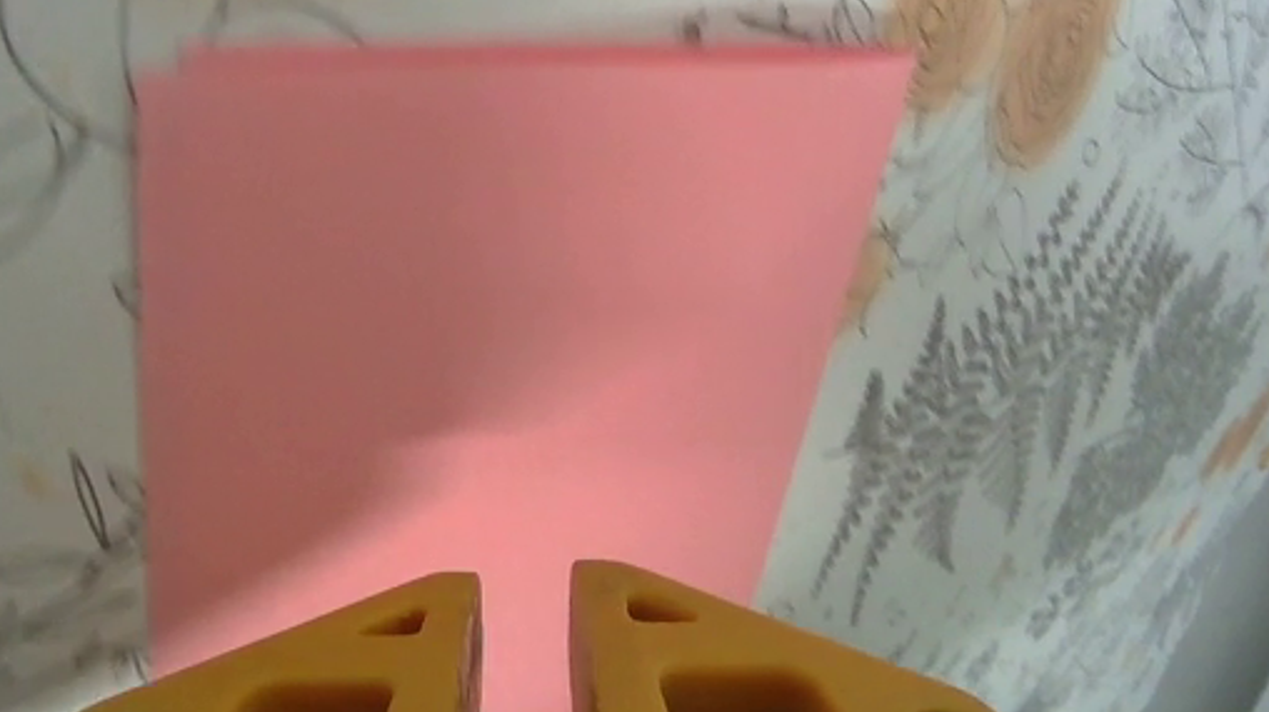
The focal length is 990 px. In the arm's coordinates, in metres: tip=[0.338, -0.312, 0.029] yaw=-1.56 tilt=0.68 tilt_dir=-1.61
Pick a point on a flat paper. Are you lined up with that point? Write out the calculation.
Flat paper: pixel (493, 301)
Spot straight below the gripper: (416, 510)
Error right in the picture ~ 0.010 m
Error up in the picture ~ 0.023 m
Picture right, in the arm's axes = (cos(yaw), sin(yaw)) = (cos(-1.56), sin(-1.56)) = (0.011, -1.000)
Picture up, in the arm's axes = (-sin(yaw), cos(yaw)) = (1.000, 0.011)
Move = error right * picture right + error up * picture up = 0.010 * (0.011, -1.000) + 0.023 * (1.000, 0.011) = (0.023, -0.010) m
Target = tip + move = (0.338, -0.312) + (0.023, -0.010) = (0.361, -0.322) m
Length of the move = sqrt(0.023**2 + (-0.010)**2) = 0.025 m
Lined up (within 0.02 m)? 0.025 >= 0.02, so no
